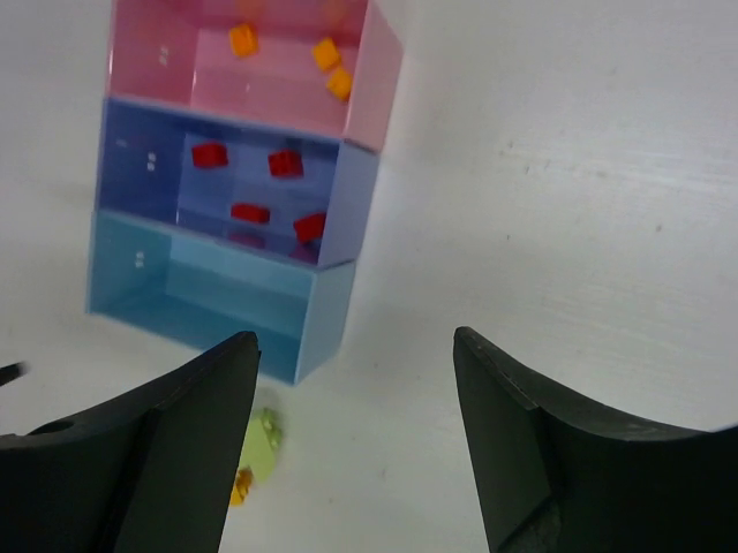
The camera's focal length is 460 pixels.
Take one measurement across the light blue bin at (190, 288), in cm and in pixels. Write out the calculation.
Real size ≈ 17.8 cm
Edges: (89, 273), (342, 327)
Size in pixels = √((342 - 89)² + (327 - 273)²) = 259 px
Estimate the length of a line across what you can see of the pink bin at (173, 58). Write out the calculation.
Real size ≈ 17.8 cm
Edges: (113, 20), (396, 80)
Size in pixels = √((396 - 113)² + (80 - 20)²) = 289 px
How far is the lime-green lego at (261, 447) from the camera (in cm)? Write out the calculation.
Real size ≈ 5.2 cm
Edges: (254, 479), (270, 409)
Size in pixels = √((270 - 254)² + (479 - 409)²) = 72 px
Depth = focal length × real size / size in pixels = 460 × 5.2 / 72 = 33.2 cm
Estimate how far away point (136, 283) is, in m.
0.349
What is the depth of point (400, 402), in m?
0.335
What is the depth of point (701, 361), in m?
0.272
